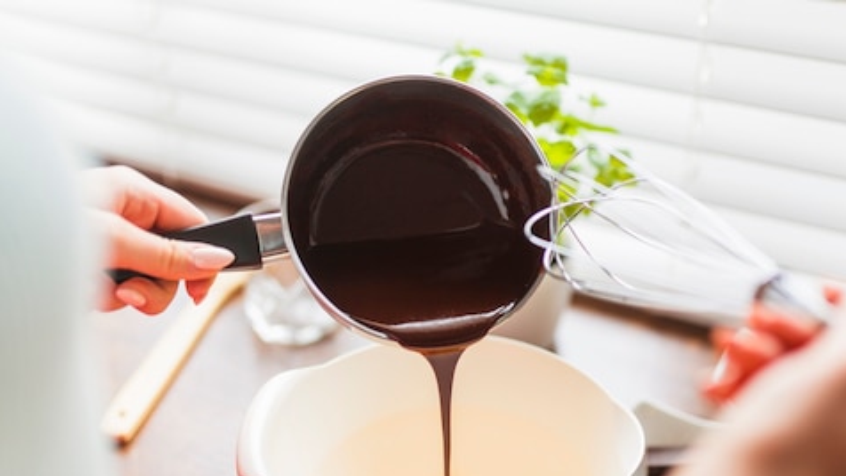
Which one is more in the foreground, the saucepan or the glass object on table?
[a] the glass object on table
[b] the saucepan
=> b
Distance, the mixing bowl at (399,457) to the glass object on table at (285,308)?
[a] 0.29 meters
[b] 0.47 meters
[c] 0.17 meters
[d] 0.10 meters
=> c
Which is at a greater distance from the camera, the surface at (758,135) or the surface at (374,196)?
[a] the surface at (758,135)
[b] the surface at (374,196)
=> a
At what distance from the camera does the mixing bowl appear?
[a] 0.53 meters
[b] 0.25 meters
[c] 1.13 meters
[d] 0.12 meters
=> c
